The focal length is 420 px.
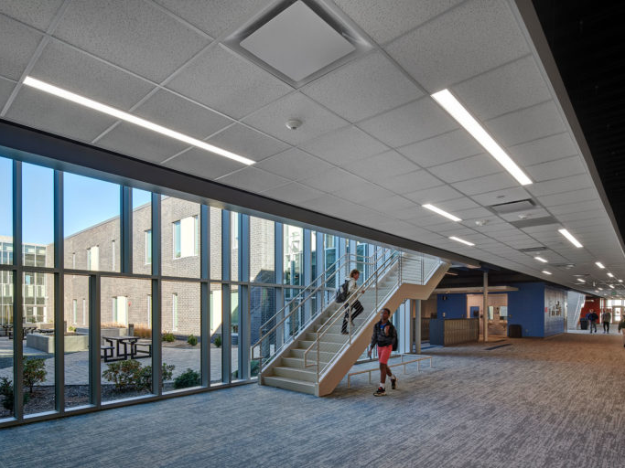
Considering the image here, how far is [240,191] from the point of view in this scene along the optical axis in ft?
19.4

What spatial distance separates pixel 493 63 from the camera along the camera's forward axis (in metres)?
2.84

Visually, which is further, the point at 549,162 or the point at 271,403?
the point at 271,403

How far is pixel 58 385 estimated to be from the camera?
237 inches

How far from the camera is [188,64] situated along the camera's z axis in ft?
9.41

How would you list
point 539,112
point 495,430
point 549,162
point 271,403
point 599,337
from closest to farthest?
point 539,112 < point 549,162 < point 495,430 < point 271,403 < point 599,337

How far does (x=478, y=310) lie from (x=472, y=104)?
23.4m

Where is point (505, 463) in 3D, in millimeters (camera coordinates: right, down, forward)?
(2002, 2389, 4382)

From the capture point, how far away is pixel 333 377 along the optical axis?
7.72m

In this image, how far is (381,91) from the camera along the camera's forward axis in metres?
3.24

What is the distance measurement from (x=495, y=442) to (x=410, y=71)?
444cm

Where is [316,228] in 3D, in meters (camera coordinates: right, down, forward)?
(0.06, -0.11, 7.63)

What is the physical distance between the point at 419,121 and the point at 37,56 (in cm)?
294

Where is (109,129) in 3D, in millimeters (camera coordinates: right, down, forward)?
(-1894, -976, 3871)

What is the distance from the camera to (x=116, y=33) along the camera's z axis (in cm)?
253

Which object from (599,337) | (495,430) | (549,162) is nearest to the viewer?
(549,162)

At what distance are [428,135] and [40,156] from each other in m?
3.79

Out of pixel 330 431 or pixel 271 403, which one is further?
pixel 271 403

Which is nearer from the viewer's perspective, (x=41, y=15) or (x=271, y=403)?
(x=41, y=15)

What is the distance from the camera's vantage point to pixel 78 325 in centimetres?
646

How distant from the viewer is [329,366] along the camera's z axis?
7.85 m

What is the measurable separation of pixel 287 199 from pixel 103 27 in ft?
13.2

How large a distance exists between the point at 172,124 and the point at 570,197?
5.36 meters
